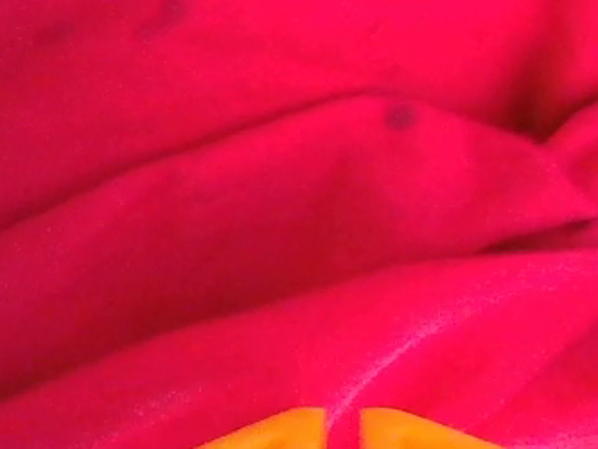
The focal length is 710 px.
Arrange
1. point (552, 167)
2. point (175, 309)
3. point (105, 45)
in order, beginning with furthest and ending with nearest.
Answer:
point (552, 167) > point (175, 309) > point (105, 45)

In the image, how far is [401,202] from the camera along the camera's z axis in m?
0.142

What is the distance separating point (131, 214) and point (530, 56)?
0.097 meters

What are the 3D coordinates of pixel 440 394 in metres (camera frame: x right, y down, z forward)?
(0.027, 0.032, 0.136)

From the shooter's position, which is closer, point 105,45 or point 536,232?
point 105,45

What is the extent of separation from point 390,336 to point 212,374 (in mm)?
31

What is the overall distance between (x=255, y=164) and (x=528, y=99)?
2.91 inches

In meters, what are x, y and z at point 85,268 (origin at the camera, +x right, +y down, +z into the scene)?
(-0.035, 0.007, 0.118)

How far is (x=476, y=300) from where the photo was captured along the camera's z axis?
0.133 m

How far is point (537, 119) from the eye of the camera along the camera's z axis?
0.166 m

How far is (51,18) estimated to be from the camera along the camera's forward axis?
103mm

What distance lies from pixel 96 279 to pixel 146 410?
0.023m

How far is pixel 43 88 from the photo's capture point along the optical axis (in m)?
0.107

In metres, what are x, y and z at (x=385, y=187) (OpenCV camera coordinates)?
(0.018, -0.008, 0.141)

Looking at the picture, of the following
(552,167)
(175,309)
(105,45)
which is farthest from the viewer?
(552,167)

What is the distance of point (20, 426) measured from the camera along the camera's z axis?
0.357 feet

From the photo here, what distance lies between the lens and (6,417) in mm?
109

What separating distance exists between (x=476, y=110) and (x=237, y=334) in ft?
0.258

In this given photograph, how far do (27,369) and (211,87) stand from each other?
0.055 m

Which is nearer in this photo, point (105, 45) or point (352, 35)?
point (105, 45)

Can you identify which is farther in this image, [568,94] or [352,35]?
[568,94]

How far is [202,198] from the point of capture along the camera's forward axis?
0.415ft

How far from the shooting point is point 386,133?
142 millimetres
